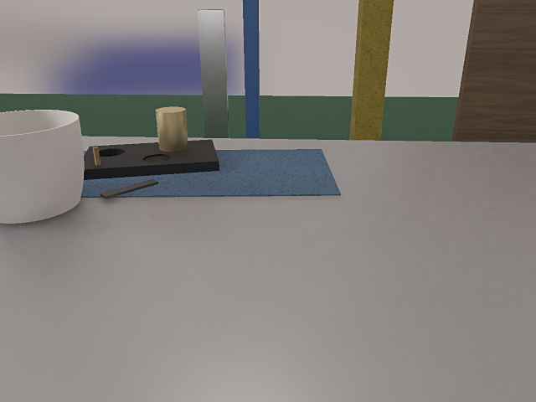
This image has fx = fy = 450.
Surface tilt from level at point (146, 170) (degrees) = 89°
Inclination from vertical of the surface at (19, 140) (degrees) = 0°
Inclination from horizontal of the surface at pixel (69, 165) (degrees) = 85°
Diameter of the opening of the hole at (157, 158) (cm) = 4 centimetres
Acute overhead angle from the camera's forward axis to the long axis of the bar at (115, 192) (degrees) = 46°
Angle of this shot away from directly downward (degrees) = 67°
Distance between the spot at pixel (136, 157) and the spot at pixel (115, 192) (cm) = 11 centimetres
